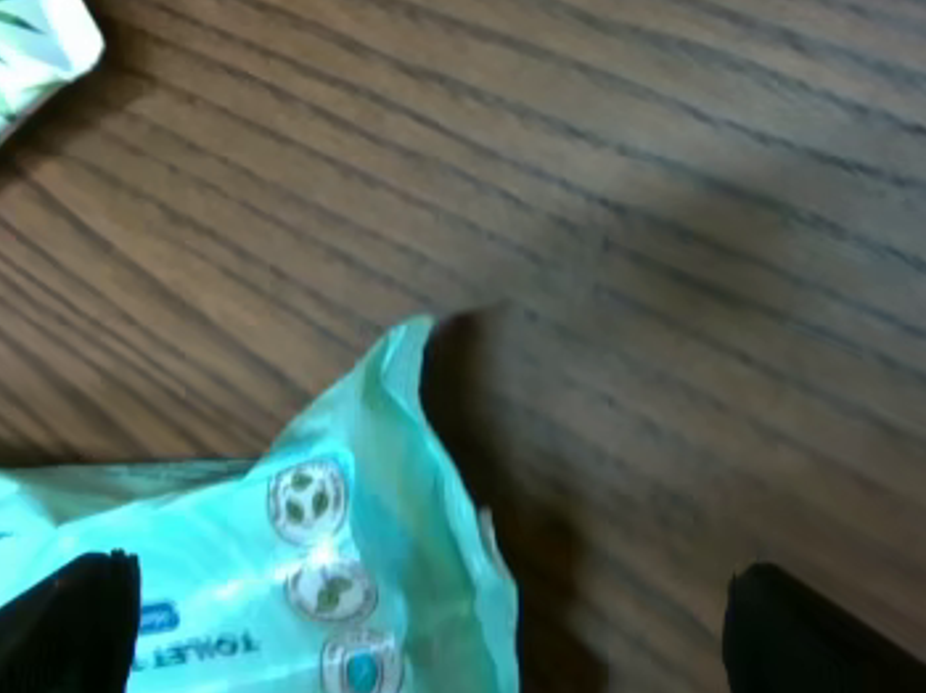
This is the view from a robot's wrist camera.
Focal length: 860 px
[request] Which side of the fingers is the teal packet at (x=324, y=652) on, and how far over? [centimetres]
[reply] About 1.6cm to the left, I think.
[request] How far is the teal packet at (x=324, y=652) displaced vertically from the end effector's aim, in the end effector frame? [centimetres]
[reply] 3.4cm down relative to the gripper axis.
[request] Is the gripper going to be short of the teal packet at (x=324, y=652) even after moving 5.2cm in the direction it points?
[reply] No
